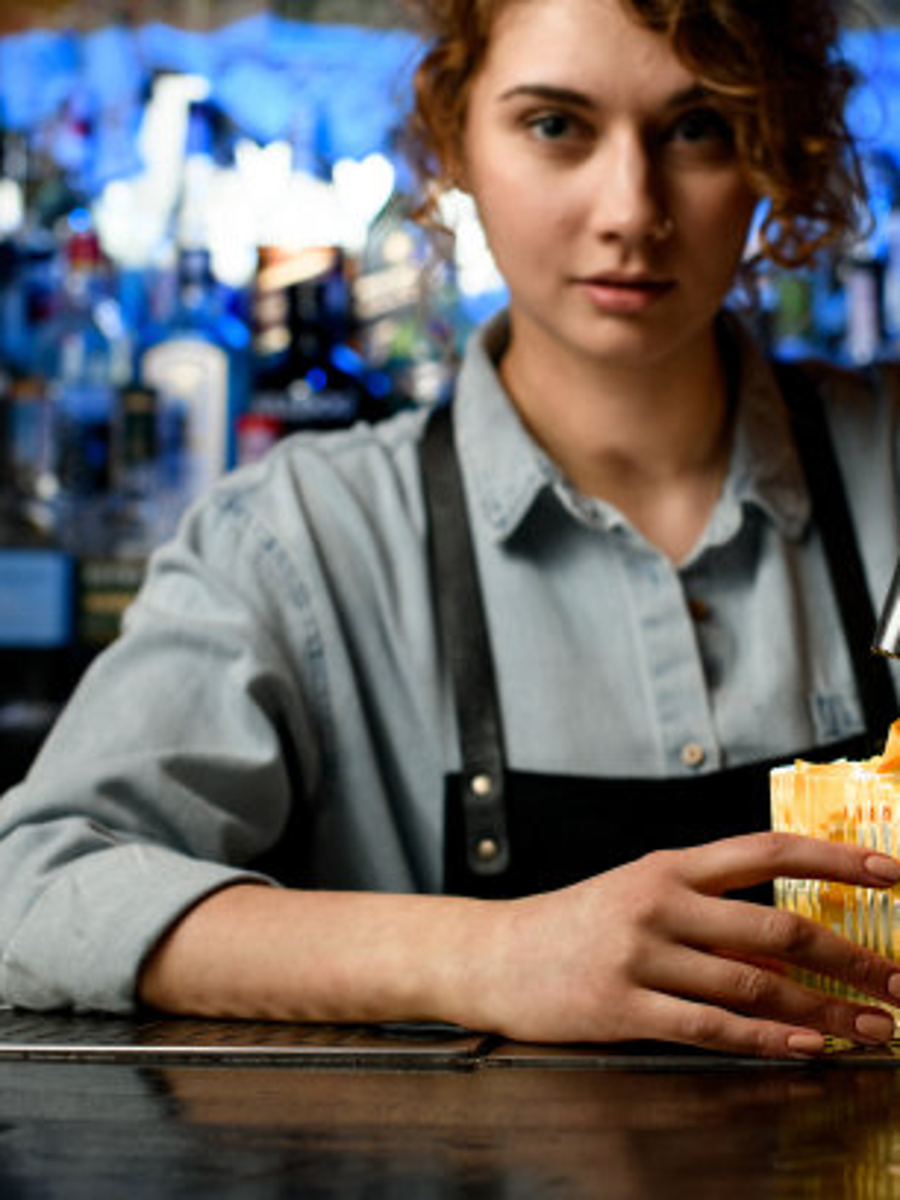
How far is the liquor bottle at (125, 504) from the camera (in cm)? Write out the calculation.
Edges: (158, 414), (79, 633)
Actual size ~ 25.6 cm
Size in pixels = sqrt((158 - 79)**2 + (633 - 414)**2) = 233 px
Focal length ~ 2110 px
Distance = focal length * actual size / size in pixels = 2110 * 25.6 / 233 = 231.8 cm
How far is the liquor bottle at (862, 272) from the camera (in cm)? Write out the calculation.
Edges: (869, 157), (861, 364)
Actual size ~ 23.5 cm
Size in pixels = sqrt((869 - 861)**2 + (364 - 157)**2) = 207 px
Distance = focal length * actual size / size in pixels = 2110 * 23.5 / 207 = 239.5 cm
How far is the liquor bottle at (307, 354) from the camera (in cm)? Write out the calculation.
Edges: (316, 250), (316, 430)
Actual size ~ 20.2 cm
Size in pixels = 430 - 250 = 180 px
Distance = focal length * actual size / size in pixels = 2110 * 20.2 / 180 = 236.8 cm
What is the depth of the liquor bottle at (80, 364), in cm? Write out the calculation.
Edges: (72, 224), (72, 535)
Actual size ~ 36.0 cm
Size in pixels = 535 - 224 = 311 px
Distance = focal length * actual size / size in pixels = 2110 * 36.0 / 311 = 244.2 cm
